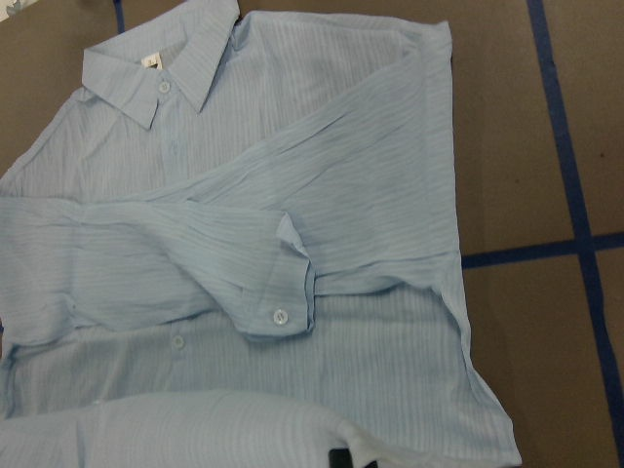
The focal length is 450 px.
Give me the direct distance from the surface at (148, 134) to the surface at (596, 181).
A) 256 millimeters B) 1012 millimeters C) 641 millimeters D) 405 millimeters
D
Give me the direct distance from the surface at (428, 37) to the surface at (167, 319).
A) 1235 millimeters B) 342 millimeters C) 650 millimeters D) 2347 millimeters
B
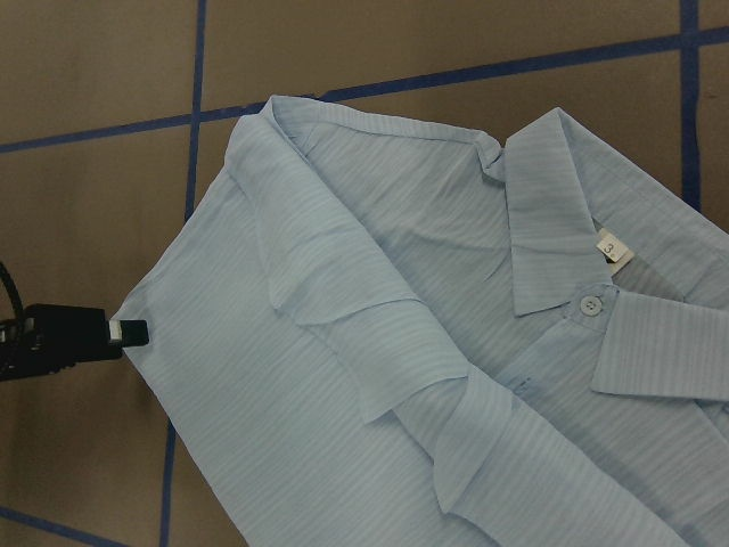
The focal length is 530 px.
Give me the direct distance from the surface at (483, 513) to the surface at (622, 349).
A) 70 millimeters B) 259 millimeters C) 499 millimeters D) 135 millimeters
D
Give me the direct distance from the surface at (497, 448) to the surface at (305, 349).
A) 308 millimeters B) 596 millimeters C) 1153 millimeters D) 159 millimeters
D
